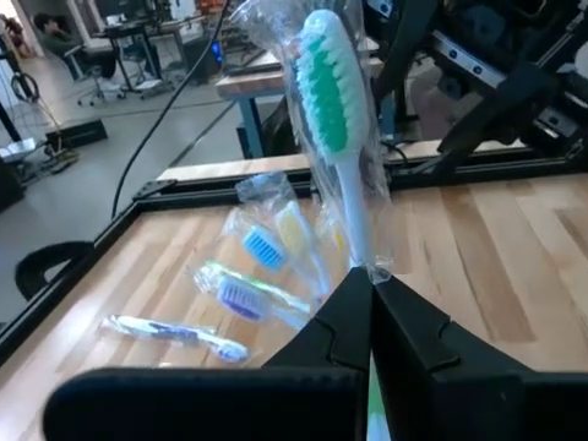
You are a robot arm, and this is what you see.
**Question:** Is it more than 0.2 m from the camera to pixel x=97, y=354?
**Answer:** Yes

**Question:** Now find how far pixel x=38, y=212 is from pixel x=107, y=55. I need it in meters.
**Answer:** It's about 2.76 m.

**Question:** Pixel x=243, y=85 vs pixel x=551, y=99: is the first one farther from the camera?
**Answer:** Yes

